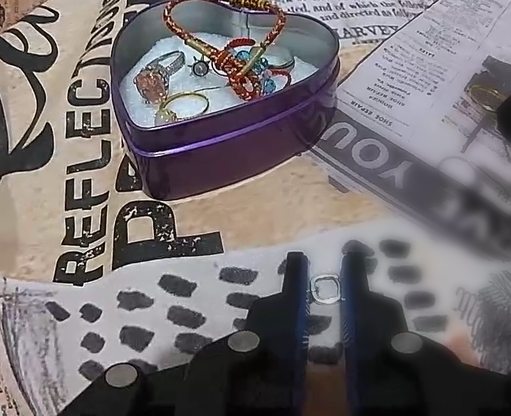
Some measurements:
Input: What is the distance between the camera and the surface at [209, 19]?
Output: 7.2 inches
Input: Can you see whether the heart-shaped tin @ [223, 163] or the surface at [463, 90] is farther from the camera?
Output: the surface at [463, 90]
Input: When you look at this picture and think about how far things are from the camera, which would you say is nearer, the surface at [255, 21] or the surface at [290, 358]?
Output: the surface at [290, 358]
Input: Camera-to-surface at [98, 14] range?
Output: 9.1 inches
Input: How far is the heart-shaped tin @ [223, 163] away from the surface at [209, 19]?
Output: 3.5 inches
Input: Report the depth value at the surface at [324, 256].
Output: 5.2 inches
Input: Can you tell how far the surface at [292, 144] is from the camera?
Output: 6.2 inches
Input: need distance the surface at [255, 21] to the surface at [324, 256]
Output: 4.5 inches
